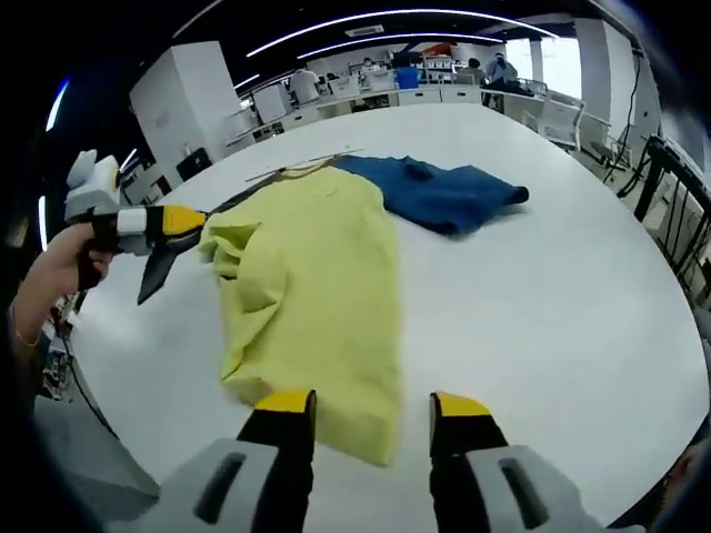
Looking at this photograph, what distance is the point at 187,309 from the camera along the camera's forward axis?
21.5 centimetres

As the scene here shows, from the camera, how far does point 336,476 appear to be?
96 mm

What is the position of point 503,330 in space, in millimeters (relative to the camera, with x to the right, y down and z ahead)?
(88, 30, 132)

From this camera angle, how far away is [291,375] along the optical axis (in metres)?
0.142

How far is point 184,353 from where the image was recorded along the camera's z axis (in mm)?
173

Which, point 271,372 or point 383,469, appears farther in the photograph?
point 271,372

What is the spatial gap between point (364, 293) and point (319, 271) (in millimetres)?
51

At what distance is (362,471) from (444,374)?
0.240 feet

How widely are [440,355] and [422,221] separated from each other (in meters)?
0.130

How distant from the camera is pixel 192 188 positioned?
714 mm

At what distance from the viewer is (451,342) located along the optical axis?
0.137 m

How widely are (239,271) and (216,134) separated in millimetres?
2972

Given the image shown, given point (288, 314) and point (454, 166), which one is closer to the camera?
point (288, 314)

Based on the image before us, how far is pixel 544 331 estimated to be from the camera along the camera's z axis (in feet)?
0.401

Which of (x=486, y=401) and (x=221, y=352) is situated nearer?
(x=486, y=401)

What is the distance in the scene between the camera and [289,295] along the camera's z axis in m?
0.189

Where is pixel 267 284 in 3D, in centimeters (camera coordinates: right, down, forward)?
(-8.3, 0.1, 18.0)

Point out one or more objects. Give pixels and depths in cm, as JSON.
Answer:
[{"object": "white table", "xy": [556, 290], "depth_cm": 13.8}]
